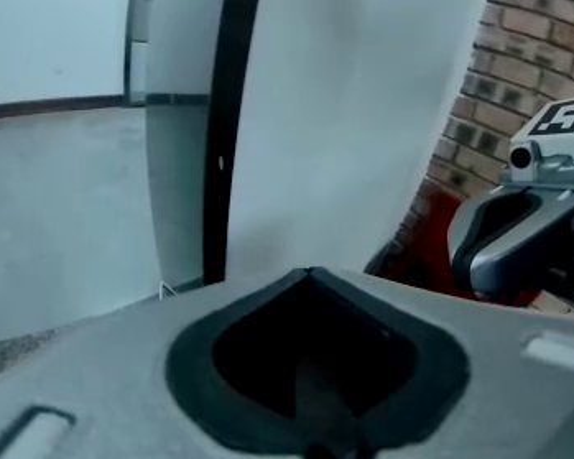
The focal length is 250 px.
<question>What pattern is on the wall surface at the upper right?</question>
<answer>Rows of bricks</answer>
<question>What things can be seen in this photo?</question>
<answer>Grey gripper parts, pale walls, a dark upright frame, a brick wall, something red</answer>
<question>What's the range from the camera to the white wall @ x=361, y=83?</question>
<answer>17.6 inches.</answer>
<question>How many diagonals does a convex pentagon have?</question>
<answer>A convex pentagon has five diagonals.</answer>
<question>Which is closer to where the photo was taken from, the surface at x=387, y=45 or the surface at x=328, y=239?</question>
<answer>The surface at x=387, y=45.</answer>
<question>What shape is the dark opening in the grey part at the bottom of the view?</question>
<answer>It is roughly a diamond with a pointed top.</answer>
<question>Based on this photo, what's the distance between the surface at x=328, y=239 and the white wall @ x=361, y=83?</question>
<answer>17.3 inches.</answer>
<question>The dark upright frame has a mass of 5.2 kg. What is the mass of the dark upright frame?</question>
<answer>The dark upright frame has a mass of 5.2 kg.</answer>
